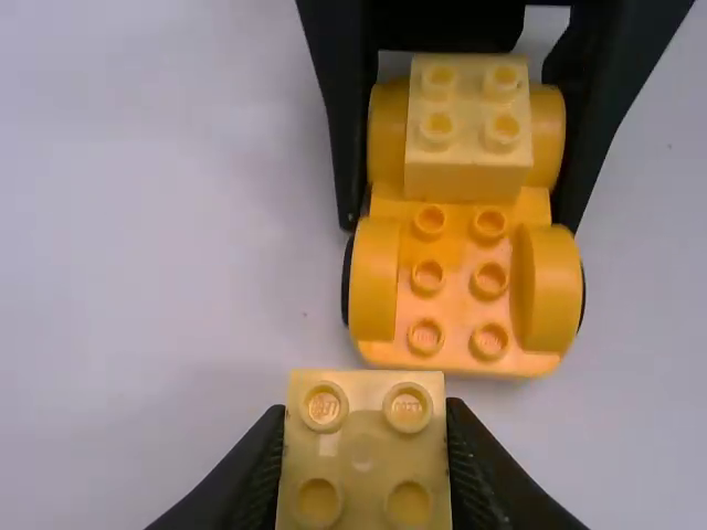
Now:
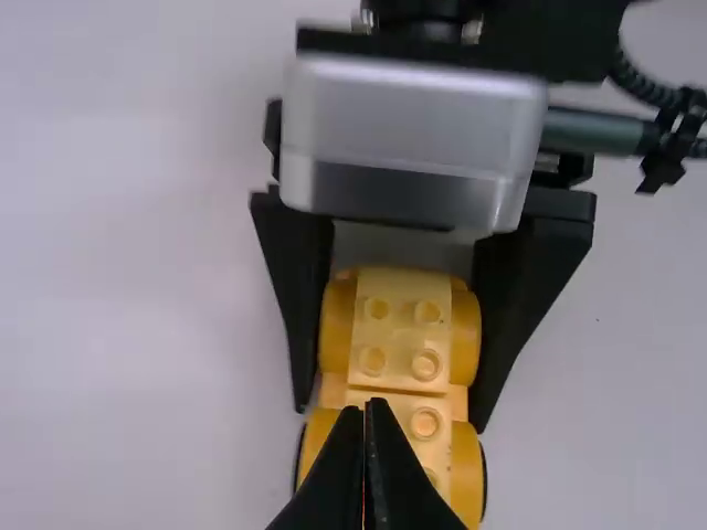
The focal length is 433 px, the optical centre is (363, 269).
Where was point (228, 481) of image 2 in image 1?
[245, 300]
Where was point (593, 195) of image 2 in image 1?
moved
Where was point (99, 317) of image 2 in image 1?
[91, 138]
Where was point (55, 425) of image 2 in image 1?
[40, 244]
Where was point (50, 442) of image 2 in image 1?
[33, 260]
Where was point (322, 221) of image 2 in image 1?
moved
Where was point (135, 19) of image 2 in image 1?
out of view
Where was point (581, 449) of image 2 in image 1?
[658, 269]
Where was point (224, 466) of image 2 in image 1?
[241, 285]
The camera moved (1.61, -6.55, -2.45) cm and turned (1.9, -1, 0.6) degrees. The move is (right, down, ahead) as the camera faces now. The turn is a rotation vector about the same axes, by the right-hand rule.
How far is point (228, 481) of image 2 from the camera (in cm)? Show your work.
Same point in image 1: (245, 300)
Lens distortion: small
With the camera's turn undone = (245, 300) rotated by (-1.9, 1, -0.6) degrees = (253, 315)
Parallax in y = 315 - 481 = -166 px
Pixels from centre = 315 - 269 = 46 px
Depth = (focal length * move down - pixels from centre * move ahead) / parallax = (433 * (-6.55) - 46 * (-2.45)) / (-166) = (-2836.15 - (-112.7)) / (-166) = -2723.45 / (-166) = 16.4 cm
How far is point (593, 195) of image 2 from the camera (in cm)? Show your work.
Same point in image 1: it moved, so can't triangulate
Depth: about 12.7 cm
